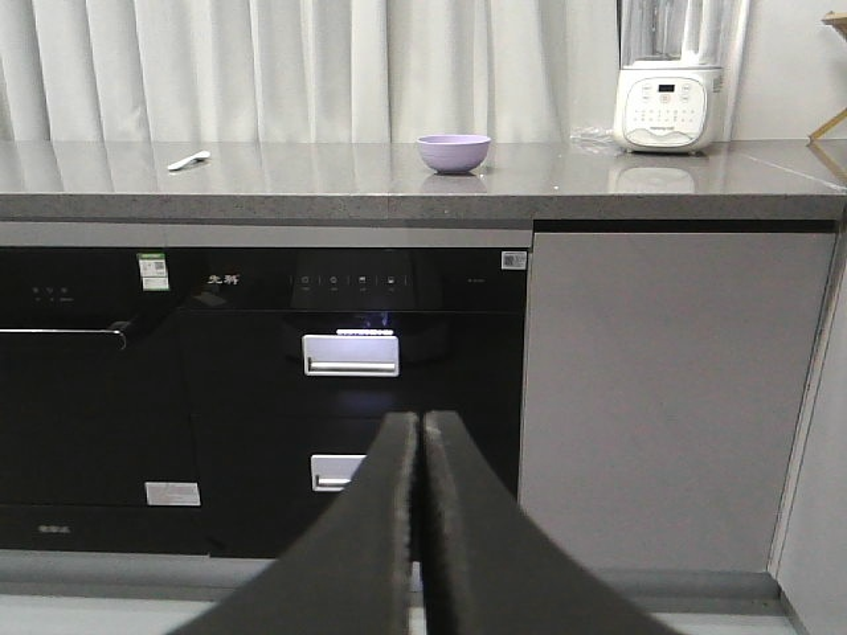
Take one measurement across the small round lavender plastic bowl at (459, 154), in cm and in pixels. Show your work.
Physical span ≈ 11.3 cm
Edge pixels: (421, 154), (486, 154)
Span in the image = 486 - 421 = 65 px
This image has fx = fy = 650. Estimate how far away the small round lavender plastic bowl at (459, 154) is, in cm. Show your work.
Depth = focal length * physical span / span in the image = 650 * 11.3 / 65 = 113.0 cm
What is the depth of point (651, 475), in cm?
116.3
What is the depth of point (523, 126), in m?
1.585
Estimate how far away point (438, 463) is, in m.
0.097
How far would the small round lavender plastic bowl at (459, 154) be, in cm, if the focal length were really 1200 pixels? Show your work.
Depth = focal length * physical span / span in the image = 1200 * 11.3 / 65 = 208.6 cm
